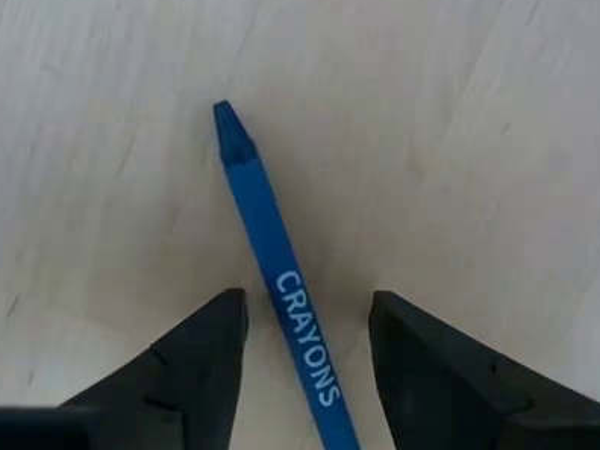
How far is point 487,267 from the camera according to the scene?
0.364ft

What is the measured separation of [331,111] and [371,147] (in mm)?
11

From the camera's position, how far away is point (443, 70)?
0.10 m

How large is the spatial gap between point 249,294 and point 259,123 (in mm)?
36

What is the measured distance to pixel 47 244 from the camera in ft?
0.32

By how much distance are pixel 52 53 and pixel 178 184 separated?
35 millimetres

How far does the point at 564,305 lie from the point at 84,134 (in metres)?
0.11

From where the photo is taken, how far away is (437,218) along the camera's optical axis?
10.8cm

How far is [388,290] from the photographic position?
0.358 feet

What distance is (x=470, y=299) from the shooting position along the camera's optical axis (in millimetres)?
112

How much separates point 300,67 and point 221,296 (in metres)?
0.05

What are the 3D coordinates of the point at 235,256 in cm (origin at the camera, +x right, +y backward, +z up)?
(-1.4, -10.4, -0.7)

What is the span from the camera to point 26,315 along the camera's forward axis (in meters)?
0.10

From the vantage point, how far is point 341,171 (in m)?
0.10

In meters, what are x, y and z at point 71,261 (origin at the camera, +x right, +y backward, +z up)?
(-0.048, -0.099, -0.008)

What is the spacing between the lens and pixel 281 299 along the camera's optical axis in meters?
0.10

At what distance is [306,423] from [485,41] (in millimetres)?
91

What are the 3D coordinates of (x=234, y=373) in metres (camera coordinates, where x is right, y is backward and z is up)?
(-0.012, -0.090, -0.027)
